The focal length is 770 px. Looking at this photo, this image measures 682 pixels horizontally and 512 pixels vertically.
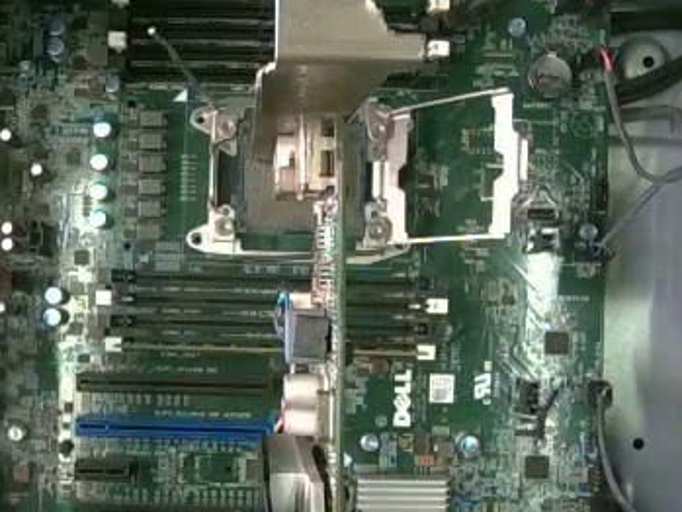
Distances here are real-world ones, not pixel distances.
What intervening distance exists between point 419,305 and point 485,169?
0.234ft

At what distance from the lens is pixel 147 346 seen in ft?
1.078

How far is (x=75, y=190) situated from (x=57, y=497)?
0.143 m

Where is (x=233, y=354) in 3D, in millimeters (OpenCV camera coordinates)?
(-50, 46, 350)

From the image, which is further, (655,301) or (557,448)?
(655,301)

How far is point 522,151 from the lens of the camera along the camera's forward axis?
313 millimetres

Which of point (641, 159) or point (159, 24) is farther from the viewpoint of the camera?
point (641, 159)

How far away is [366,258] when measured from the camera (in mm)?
360

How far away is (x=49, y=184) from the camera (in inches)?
13.77

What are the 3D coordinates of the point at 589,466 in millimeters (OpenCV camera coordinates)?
(115, 98, 362)

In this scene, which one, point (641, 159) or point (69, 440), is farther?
point (641, 159)

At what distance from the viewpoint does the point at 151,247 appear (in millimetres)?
351

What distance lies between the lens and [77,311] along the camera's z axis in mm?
346

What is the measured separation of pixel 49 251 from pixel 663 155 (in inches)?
11.69

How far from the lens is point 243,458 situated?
1.140 feet

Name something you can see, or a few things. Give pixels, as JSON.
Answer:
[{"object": "bare silver metal bracket", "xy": [325, 38]}]

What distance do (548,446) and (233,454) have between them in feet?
0.478

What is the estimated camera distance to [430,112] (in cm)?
36.9
